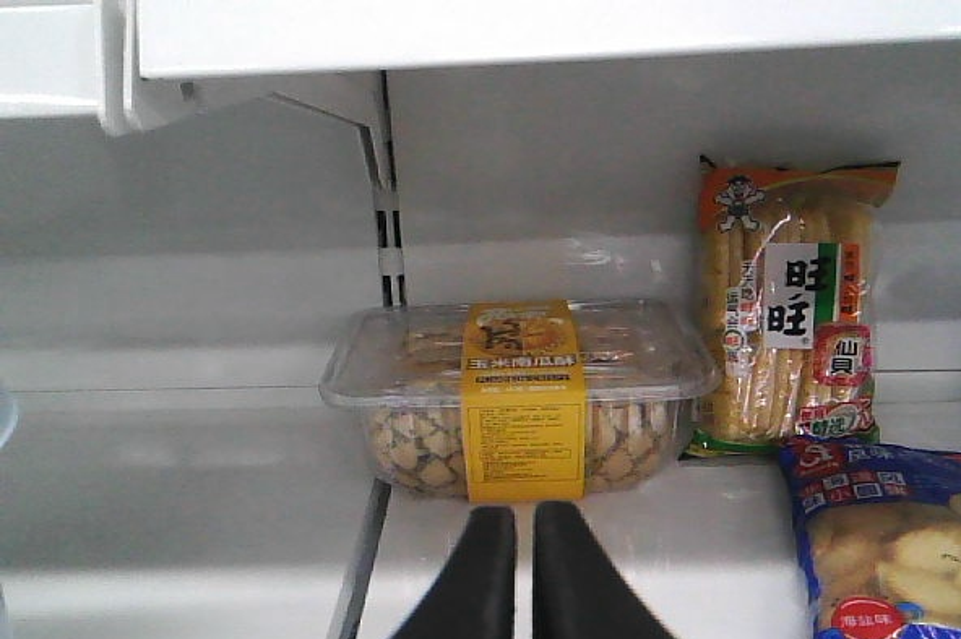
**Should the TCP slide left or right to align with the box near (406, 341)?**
Going by the photo, left.

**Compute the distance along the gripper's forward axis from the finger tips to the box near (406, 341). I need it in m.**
The box near (406, 341) is 0.405 m ahead.

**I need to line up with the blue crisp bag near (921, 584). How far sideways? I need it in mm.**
Close to 191 mm right.

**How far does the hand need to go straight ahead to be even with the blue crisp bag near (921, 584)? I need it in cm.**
About 21.4 cm along the axis.

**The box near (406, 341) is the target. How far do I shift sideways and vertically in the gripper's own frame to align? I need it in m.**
It's 0.071 m left and 0.107 m down.

